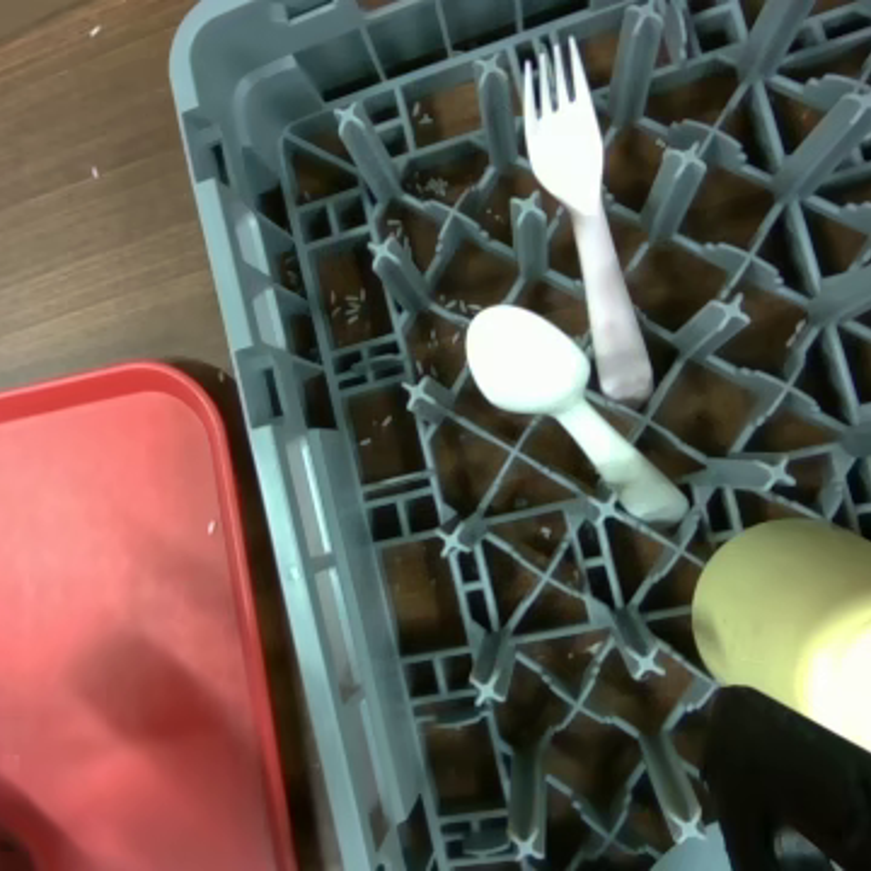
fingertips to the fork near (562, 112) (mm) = 238
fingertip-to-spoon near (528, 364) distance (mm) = 169
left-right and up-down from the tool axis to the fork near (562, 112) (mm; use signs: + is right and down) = (77, -60)
